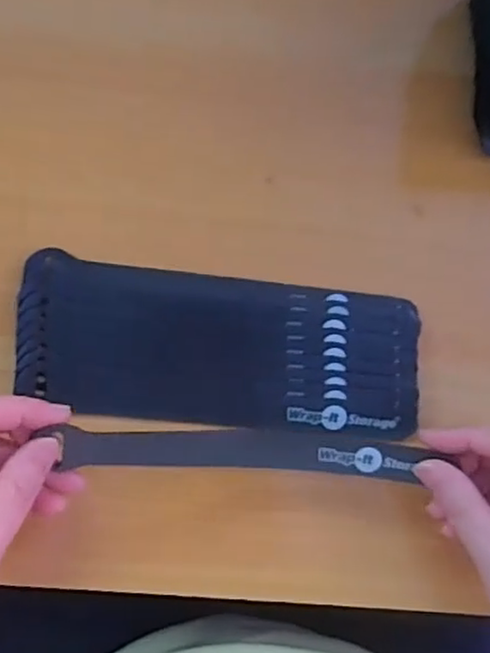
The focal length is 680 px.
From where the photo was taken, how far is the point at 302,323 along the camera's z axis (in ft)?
1.146

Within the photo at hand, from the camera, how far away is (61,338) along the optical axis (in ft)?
1.090

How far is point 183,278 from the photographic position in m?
0.354

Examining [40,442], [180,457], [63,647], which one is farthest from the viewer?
[63,647]

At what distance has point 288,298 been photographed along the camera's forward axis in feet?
1.155

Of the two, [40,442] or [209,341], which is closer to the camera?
[40,442]

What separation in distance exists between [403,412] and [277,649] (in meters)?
0.144

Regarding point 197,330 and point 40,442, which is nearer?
point 40,442

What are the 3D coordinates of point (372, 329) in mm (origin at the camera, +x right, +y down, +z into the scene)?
(66, 2, 352)

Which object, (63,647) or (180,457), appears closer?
(180,457)

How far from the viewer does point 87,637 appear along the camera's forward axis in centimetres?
36.3

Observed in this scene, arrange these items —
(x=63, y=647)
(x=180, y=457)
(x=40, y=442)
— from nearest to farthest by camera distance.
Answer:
1. (x=40, y=442)
2. (x=180, y=457)
3. (x=63, y=647)

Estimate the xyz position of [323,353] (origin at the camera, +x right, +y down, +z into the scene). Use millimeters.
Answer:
(40, 14, 347)

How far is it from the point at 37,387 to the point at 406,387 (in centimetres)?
18.6

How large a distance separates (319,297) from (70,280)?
127 millimetres

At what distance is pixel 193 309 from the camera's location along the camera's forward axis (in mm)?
351

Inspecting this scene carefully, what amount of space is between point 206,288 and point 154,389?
0.194 feet

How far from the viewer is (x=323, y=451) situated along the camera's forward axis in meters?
0.327

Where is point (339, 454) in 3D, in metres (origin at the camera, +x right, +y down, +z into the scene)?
(0.045, 0.061, 0.327)

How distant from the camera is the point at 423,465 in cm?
31.8

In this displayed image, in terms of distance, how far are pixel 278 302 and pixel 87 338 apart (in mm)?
99

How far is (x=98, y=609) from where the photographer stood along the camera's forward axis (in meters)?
0.361
